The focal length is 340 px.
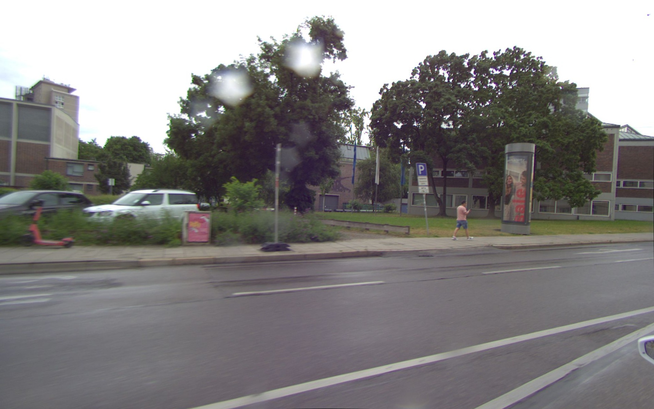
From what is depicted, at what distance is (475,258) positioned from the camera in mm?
10113

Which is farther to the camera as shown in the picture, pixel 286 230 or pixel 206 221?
pixel 286 230

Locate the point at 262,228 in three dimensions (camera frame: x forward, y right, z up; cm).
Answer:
(1141, -230, -71)

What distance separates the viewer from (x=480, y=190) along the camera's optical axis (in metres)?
40.4

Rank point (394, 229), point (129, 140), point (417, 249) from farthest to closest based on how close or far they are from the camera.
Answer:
point (129, 140)
point (394, 229)
point (417, 249)

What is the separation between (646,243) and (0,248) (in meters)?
24.1

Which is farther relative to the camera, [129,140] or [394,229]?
[129,140]

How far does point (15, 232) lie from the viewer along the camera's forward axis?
901 cm

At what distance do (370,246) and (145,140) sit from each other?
8348 cm

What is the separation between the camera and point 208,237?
433 inches

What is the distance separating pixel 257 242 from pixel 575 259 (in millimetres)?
9876

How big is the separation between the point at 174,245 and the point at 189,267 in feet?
6.01

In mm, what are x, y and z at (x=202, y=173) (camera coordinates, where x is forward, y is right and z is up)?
(28657, -10884, 2770)

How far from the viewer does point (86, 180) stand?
183 feet

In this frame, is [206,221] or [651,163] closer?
[206,221]

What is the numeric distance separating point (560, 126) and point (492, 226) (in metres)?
17.3

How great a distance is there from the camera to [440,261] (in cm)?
931

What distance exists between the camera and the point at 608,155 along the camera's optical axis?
36.5 metres

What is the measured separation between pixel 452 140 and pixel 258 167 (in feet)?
58.9

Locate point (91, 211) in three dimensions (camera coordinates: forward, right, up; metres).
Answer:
(10.81, -7.68, -0.13)

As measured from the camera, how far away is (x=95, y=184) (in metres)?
56.4

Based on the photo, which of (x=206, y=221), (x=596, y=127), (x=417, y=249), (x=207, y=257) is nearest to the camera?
(x=207, y=257)

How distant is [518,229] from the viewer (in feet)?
59.9
